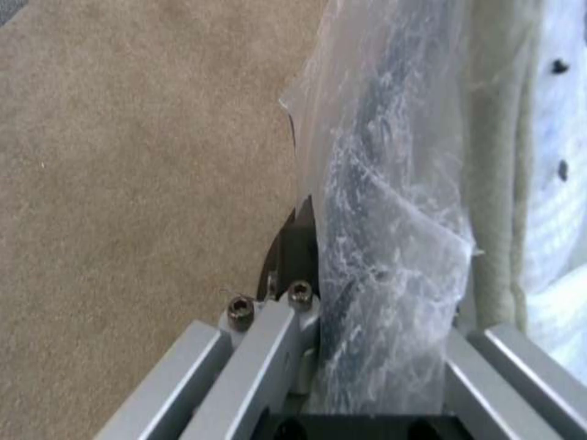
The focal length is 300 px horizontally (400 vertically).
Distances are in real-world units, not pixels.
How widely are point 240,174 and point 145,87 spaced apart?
0.18 meters

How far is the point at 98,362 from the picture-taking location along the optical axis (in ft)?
1.04

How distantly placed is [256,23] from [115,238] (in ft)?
1.27

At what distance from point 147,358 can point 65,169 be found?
215 mm

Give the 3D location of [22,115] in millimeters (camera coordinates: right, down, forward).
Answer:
(-357, -106, 390)

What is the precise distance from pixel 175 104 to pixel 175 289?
0.718 feet

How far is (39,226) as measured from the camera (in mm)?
349

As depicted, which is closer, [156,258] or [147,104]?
[156,258]

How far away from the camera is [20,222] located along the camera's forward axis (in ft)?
1.13

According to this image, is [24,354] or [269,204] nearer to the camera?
[24,354]

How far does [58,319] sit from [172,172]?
0.603 feet

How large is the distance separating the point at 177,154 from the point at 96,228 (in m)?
0.12

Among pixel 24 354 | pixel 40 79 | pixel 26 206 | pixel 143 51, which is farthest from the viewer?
pixel 143 51

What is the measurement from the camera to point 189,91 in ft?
1.54

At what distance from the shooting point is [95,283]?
34.3 cm

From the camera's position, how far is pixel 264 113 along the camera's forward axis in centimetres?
49.1

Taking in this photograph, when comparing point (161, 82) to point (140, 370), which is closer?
point (140, 370)

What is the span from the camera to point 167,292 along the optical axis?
359 millimetres

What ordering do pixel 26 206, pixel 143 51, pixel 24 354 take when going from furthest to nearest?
pixel 143 51 > pixel 26 206 > pixel 24 354

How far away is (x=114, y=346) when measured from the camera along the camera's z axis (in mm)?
326

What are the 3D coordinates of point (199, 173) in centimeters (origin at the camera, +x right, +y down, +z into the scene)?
(-13.3, -5.2, 42.4)

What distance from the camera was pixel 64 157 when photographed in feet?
1.26

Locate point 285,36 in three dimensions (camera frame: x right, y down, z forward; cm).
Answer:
(-1.4, -26.8, 57.1)
